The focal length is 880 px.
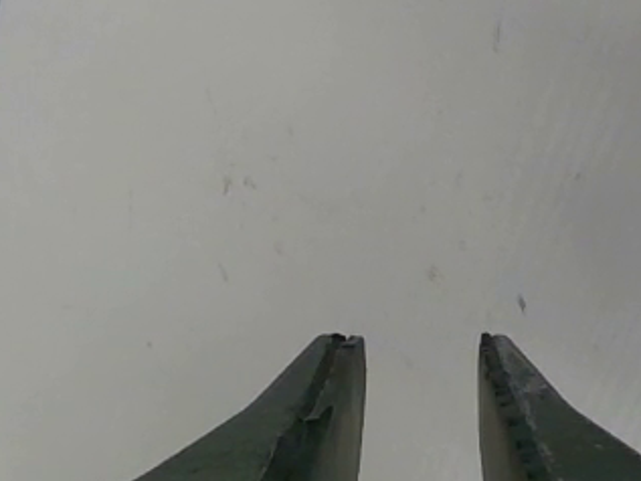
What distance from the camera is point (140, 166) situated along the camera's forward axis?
15.65 inches

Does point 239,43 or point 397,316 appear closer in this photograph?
point 397,316

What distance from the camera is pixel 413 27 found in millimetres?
313

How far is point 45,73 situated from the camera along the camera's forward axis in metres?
0.427

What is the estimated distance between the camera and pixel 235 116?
364mm

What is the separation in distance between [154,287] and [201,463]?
315 millimetres

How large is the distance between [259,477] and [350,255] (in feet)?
0.833

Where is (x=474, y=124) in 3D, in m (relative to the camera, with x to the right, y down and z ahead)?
(0.056, -0.042, 0.302)

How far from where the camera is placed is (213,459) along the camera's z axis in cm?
9.1

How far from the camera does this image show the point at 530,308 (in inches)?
11.63

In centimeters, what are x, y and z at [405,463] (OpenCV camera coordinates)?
(3.4, 8.4, 33.0)

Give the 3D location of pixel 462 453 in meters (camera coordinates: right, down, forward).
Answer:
(0.053, 0.077, 0.315)

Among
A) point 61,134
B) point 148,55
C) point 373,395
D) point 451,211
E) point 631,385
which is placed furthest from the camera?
point 61,134

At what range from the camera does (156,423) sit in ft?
1.325

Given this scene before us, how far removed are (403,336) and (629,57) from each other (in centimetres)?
13.0

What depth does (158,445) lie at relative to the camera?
0.405 meters

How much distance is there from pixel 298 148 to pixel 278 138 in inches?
0.41

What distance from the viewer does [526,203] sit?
0.293 m

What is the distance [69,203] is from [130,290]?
2.12 inches

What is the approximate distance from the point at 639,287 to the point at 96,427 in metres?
0.270

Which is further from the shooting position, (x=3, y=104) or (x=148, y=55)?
(x=3, y=104)

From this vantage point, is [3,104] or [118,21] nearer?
[118,21]

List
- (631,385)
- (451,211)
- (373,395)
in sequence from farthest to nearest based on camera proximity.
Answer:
(373,395)
(451,211)
(631,385)
